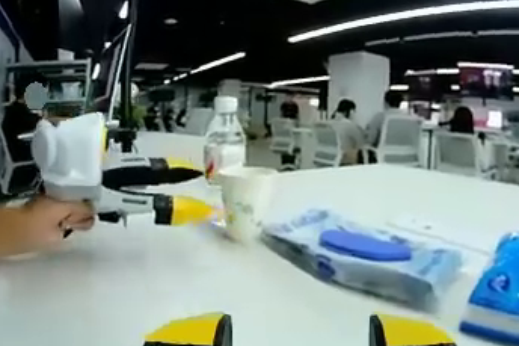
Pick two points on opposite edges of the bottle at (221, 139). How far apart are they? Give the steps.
Actual size ≈ 5.6 cm
Edge pixels: (205, 139), (245, 139)
Size in the image = 245 - 205 = 40 px
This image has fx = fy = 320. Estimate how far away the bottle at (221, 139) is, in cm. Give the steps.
Distance = focal length × actual size / size in the image = 320 × 5.6 / 40 = 44.8 cm
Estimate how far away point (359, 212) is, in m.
0.558
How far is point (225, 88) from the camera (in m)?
5.115
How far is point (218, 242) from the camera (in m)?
0.402
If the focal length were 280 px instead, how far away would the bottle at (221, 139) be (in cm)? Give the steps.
Distance = focal length × actual size / size in the image = 280 × 5.6 / 40 = 39.2 cm
